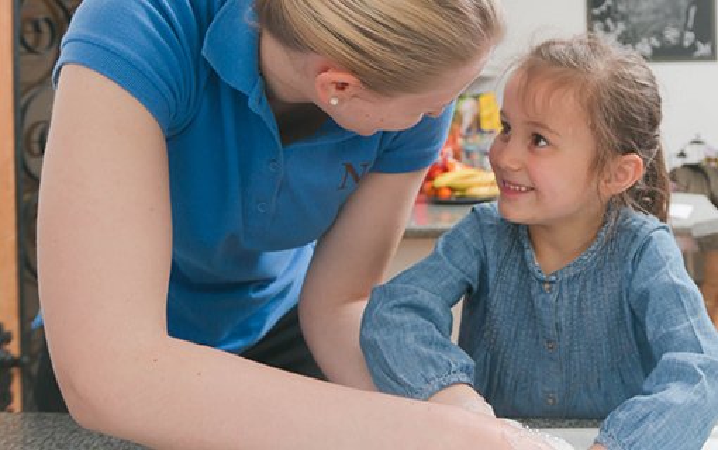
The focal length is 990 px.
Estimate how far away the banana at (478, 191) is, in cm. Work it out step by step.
Endpoints: (463, 193), (498, 191)
Actual span ≈ 10.8 cm
Span in the image = √((498 − 463)² + (193 − 191)²) = 35 px
Depth = focal length × actual span / span in the image = 990 × 10.8 / 35 = 305.5 cm
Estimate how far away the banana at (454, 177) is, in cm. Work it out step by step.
Endpoints: (434, 186), (480, 169)
Actual span ≈ 15.4 cm
Span in the image = √((480 − 434)² + (186 − 169)²) = 49 px
Depth = focal length × actual span / span in the image = 990 × 15.4 / 49 = 311.1 cm
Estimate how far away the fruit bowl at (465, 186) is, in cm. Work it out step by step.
Endpoints: (423, 188), (498, 188)
Actual span ≈ 23.3 cm
Span in the image = 498 − 423 = 75 px
Depth = focal length × actual span / span in the image = 990 × 23.3 / 75 = 307.6 cm
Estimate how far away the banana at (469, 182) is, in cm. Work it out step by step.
Endpoints: (448, 185), (494, 178)
Actual span ≈ 14.7 cm
Span in the image = √((494 − 448)² + (185 − 178)²) = 47 px
Depth = focal length × actual span / span in the image = 990 × 14.7 / 47 = 309.6 cm
